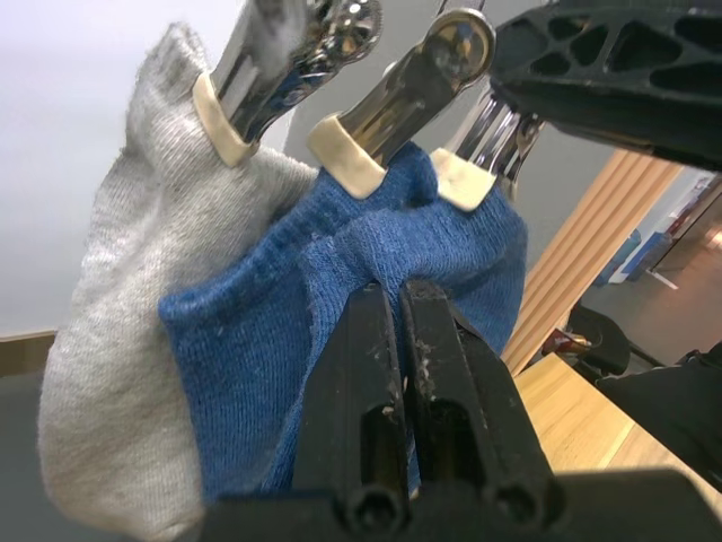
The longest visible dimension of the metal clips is four centimetres.
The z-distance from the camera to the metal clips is eleven centimetres.
